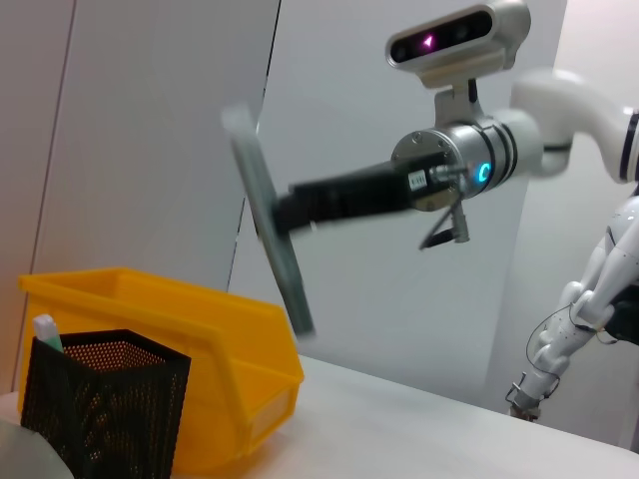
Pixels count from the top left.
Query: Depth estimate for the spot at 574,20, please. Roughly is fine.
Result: I'd say 2.48 metres.
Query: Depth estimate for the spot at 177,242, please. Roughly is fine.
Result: I'd say 0.79 metres.
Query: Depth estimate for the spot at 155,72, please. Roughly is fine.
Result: I'd say 0.67 metres.
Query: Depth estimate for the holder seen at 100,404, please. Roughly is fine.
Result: I'd say 0.35 metres.
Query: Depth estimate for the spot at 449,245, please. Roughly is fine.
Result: I'd say 0.87 metres.
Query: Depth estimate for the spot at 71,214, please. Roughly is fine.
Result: I'd say 0.60 metres.
